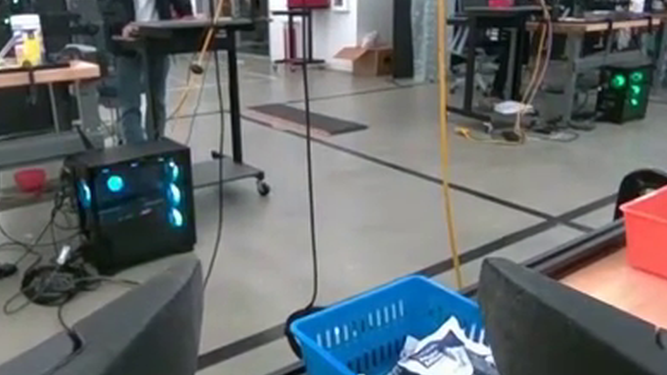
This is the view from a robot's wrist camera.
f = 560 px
> Where's the blue basket at <354, 336> relative to the claw, left or right?
I'm going with right.
> How much higher or lower than the tool line is the blue basket at <354, 336>, as seen by the wrist camera in centimeters?
Nudge it 15.8 centimetres down.
> How far ahead, along the approach direction, is the blue basket at <354, 336> from the gripper fingers in centimeters?
Still 20.1 centimetres.
